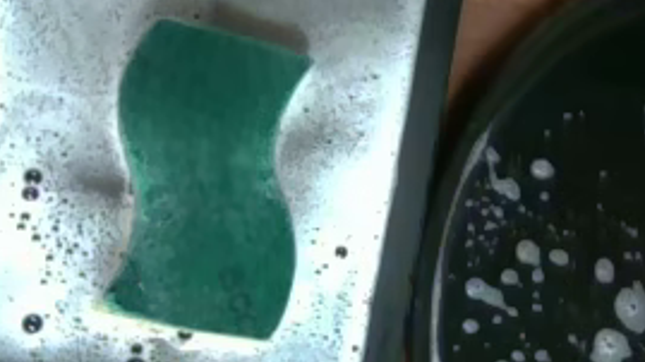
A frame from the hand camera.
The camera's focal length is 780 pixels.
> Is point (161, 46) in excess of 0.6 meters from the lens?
nope
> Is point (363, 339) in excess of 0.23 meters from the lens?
yep
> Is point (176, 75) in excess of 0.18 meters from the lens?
yep
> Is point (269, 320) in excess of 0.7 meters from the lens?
nope
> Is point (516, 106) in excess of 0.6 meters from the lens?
nope
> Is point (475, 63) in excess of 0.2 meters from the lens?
yep
